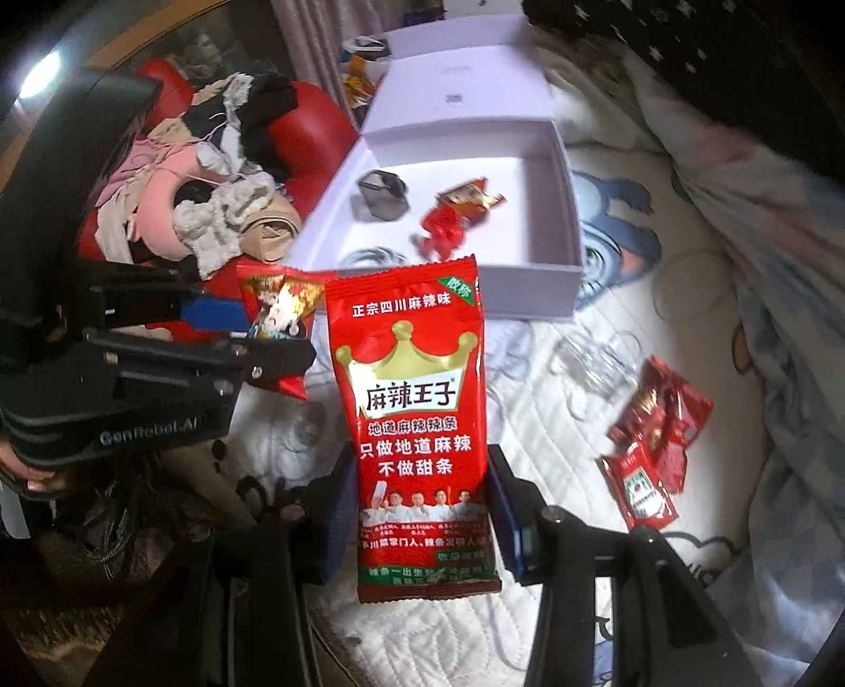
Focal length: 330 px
Question: Please work out how wide the crown-printed spicy snack bag is.
Options: 34.0 centimeters | 8.8 centimeters | 17.3 centimeters | 4.5 centimeters
Answer: 4.5 centimeters

